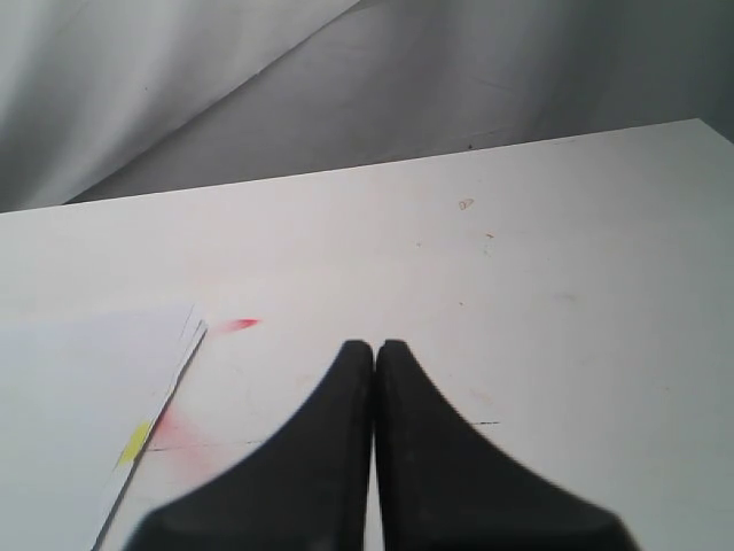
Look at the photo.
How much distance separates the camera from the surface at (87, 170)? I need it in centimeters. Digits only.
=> 100.3
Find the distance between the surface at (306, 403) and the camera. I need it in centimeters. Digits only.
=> 8.9
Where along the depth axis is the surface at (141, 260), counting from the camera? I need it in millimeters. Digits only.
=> 575
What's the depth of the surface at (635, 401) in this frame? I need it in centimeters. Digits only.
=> 33.0
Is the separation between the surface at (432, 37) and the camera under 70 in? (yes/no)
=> Yes
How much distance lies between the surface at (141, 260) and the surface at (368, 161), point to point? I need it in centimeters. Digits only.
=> 51.7
